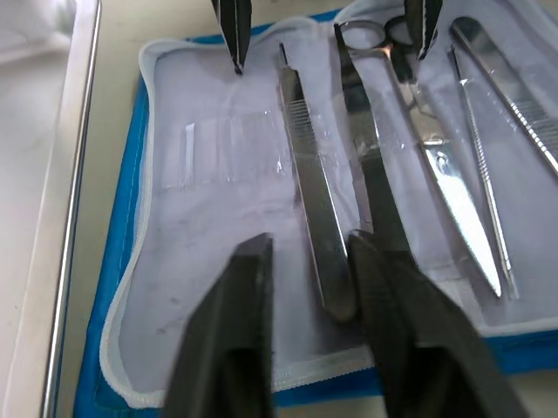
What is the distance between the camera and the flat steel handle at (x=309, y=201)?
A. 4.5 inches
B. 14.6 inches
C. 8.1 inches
A
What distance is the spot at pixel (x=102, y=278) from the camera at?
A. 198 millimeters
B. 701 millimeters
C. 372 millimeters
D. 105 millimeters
D
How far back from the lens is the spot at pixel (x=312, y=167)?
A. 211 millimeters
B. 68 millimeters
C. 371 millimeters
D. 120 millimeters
D
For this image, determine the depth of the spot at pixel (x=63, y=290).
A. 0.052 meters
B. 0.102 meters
B
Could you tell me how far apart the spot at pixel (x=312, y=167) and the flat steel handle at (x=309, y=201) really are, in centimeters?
1.3 centimeters
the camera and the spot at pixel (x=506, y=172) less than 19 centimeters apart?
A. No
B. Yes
B
